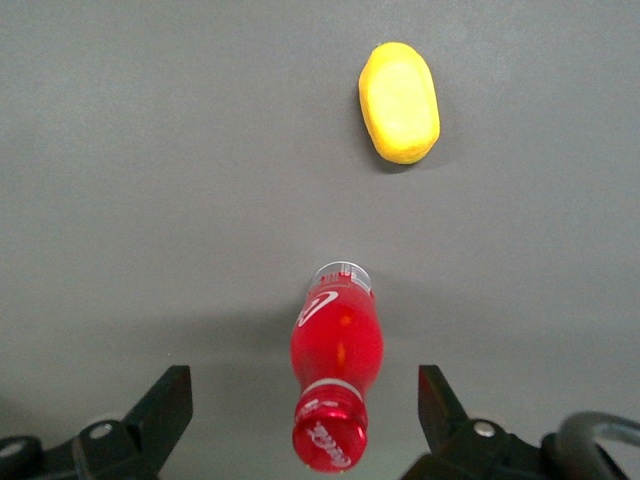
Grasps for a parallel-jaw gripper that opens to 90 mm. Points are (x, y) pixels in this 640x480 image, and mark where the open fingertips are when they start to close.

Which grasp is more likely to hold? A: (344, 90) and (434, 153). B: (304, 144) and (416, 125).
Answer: A

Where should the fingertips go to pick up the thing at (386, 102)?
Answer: [[347, 120], [442, 97]]

